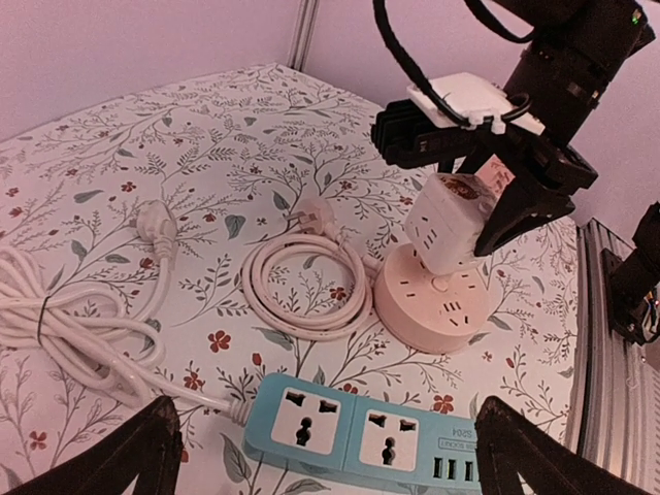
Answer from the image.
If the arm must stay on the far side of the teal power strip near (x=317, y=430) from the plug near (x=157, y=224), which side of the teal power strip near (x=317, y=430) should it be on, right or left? right
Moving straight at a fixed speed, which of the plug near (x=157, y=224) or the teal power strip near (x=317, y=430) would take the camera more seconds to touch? the plug
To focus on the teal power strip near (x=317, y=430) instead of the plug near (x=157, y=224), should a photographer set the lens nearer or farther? nearer
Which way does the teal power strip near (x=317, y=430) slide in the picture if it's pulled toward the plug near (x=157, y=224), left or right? left
